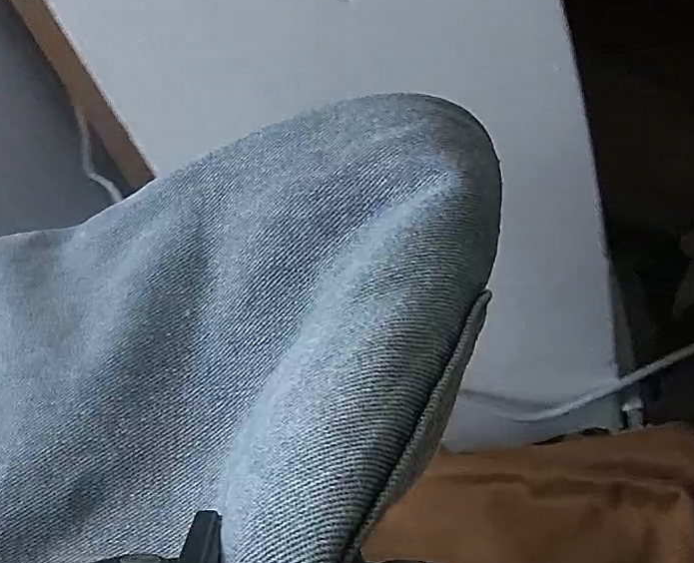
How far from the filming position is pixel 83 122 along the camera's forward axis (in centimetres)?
71.0

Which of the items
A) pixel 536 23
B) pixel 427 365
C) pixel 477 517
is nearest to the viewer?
pixel 427 365

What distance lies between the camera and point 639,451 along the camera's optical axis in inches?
15.21

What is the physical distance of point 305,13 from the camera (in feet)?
1.012

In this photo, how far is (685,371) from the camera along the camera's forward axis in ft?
1.478

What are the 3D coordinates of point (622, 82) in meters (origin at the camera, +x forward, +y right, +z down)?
(0.543, 0.218, -0.159)

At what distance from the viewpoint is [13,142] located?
665 mm

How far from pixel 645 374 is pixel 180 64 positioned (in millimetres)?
343

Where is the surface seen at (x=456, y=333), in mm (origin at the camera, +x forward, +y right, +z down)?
(114, 17, 8)

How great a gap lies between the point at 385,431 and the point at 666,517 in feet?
1.038

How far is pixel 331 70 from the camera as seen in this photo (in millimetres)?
329

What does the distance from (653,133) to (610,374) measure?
0.227 m

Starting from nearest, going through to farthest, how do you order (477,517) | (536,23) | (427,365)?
(427,365), (536,23), (477,517)

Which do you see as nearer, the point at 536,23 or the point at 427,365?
the point at 427,365

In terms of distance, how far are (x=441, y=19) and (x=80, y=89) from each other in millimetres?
502

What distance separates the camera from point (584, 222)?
375 millimetres

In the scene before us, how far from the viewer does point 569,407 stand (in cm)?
46.5

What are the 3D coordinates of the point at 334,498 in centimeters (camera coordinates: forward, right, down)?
(9.6, -0.2, 2.9)

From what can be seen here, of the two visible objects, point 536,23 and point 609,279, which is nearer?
point 536,23

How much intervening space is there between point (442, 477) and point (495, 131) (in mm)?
195

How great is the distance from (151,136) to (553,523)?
292 millimetres

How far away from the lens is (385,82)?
331 mm
